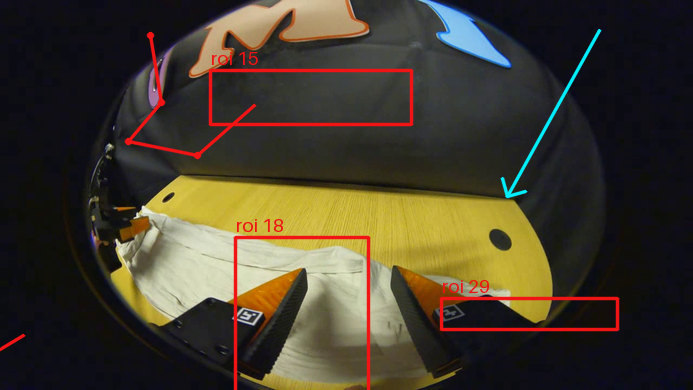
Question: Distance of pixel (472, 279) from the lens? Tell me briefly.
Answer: Close to 6.4in.

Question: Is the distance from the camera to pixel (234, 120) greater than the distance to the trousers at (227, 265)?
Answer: yes

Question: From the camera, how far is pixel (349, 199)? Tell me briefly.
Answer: The camera is 11.2in from pixel (349, 199).

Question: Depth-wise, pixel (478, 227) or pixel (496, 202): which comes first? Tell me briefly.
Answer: Pixel (478, 227) is in front.

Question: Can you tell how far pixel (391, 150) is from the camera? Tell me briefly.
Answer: Maybe 9.2in.

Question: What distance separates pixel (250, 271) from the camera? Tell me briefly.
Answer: The camera is 6.7in from pixel (250, 271).

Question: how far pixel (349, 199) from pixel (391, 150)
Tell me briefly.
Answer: 4.4in or so.

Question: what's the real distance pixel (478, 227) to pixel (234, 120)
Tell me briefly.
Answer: Best guess: 17.7in.

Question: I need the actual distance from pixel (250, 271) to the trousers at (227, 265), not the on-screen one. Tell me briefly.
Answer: Around 1.5in.

